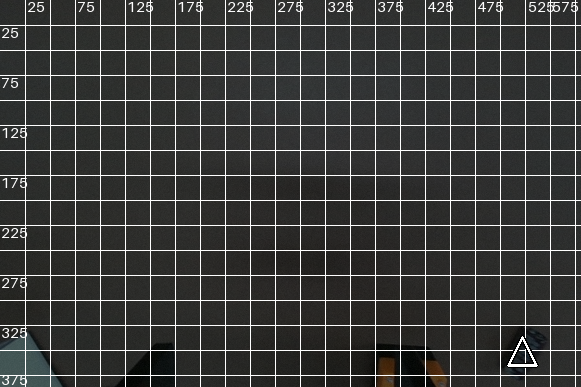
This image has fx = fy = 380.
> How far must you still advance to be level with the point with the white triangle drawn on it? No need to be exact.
11 in
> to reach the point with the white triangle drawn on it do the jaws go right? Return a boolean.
true
